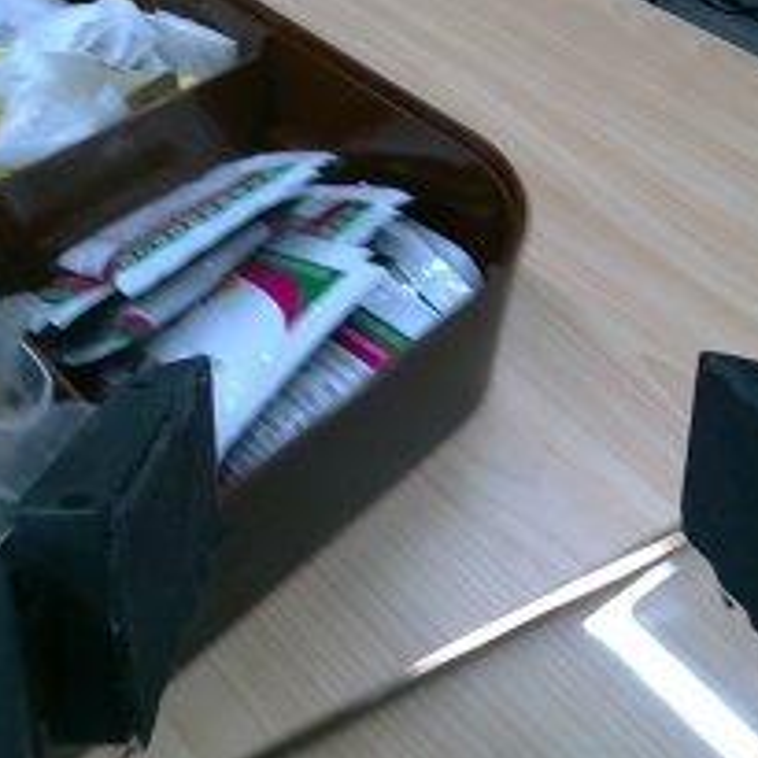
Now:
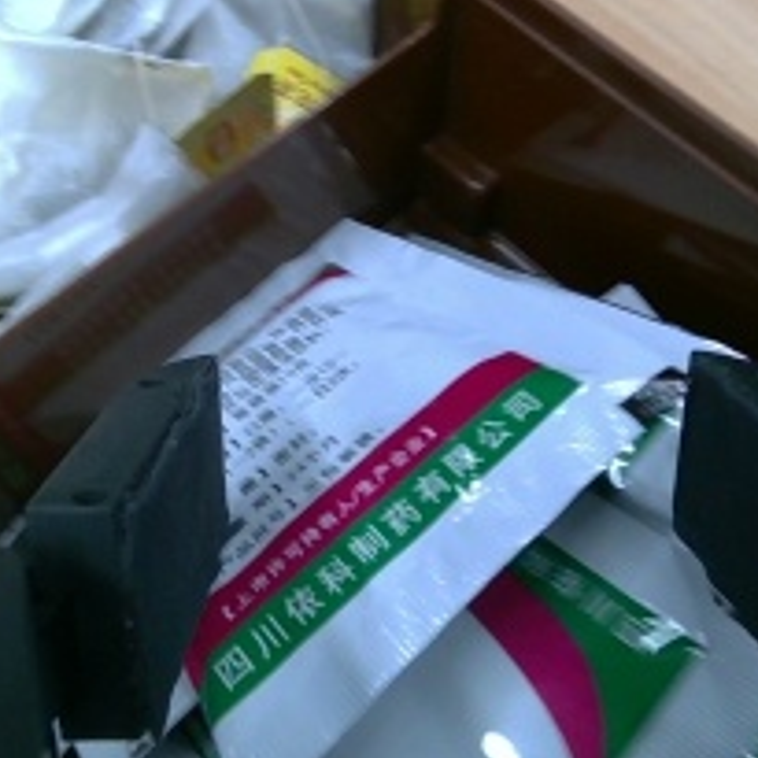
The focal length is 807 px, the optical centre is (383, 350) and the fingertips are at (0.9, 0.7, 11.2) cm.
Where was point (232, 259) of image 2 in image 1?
[154, 177]
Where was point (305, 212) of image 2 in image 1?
[195, 156]
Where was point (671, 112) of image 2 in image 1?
[372, 81]
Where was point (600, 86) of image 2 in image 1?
[344, 76]
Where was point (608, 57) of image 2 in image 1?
[345, 61]
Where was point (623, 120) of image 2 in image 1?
[362, 97]
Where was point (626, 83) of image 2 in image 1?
[356, 73]
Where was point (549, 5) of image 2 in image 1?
[316, 40]
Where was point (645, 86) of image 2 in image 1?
[364, 74]
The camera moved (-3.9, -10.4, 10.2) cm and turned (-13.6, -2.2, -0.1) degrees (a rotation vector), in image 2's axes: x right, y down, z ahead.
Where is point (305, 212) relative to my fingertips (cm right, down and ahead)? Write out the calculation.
Same point in image 1: (195, 156)
Lens distortion: small
With the camera's turn undone = (195, 156) rotated by (13.6, 2.2, 0.1) degrees = (212, -61)
Shift in y = -61 − 212 = -273 px
Pixels from centre = -61 − 350 = -411 px
Depth = (focal length × move down − pixels from centre × move ahead) ÷ shift = (807 × (-10.4) − (-411) × 10.2) ÷ (-273) = (-8392.8 − (-4192.2)) ÷ (-273) = -4200.6 ÷ (-273) = 15.4 cm
Right of the camera = (x − centre x) × depth ÷ focal length = (305 − 383) × 15.4 ÷ 807 = -1.5 cm
Down from the camera = (y − centre y) × depth ÷ focal length = (212 − 350) × 15.4 ÷ 807 = -2.6 cm
From the fingertips = (right, down, depth) − fingertips = (-1.5, -2.6, 15.4) − (0.9, 0.7, 11.2) = (-2.4, -3.3, 4.2) cm
Would the fingertips close on that exact spot? no
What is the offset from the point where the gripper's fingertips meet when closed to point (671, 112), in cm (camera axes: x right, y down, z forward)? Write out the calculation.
Same point in image 1: (372, 81)
Lens distortion: small
With the camera's turn undone = (372, 81) rotated by (13.6, 2.2, 0.1) degrees = (404, -155)
Shift in x = 404 − 671 = -267 px
Pixels from centre = 404 − 383 = 21 px
Depth = (focal length × move right − pixels from centre × move ahead) ÷ shift = (807 × (-3.9) − 21 × 10.2) ÷ (-267) = (-3147.3 − 214.2) ÷ (-267) = -3361.5 ÷ (-267) = 12.6 cm
Right of the camera = (x − centre x) × depth ÷ focal length = (671 − 383) × 12.6 ÷ 807 = 4.5 cm
Down from the camera = (y − centre y) × depth ÷ focal length = (112 − 350) × 12.6 ÷ 807 = -3.7 cm
From the fingertips = (right, down, depth) − fingertips = (4.5, -3.7, 12.6) − (0.9, 0.7, 11.2) = (3.6, -4.4, 1.4) cm
Would the fingertips close on that exact spot? no
